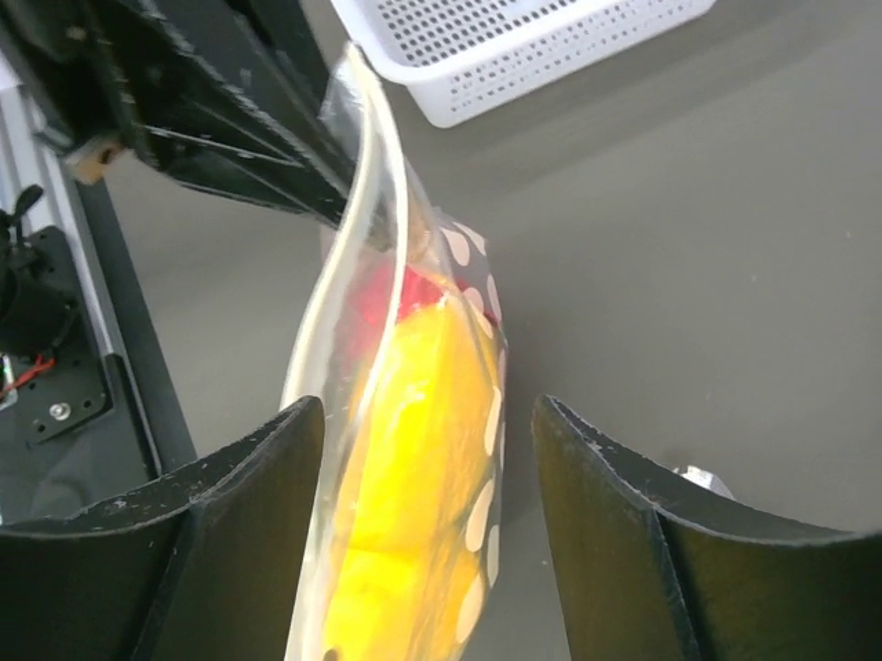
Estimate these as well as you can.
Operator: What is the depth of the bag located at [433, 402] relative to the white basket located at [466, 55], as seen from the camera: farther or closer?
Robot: Closer
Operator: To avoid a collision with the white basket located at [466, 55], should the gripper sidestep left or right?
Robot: Left
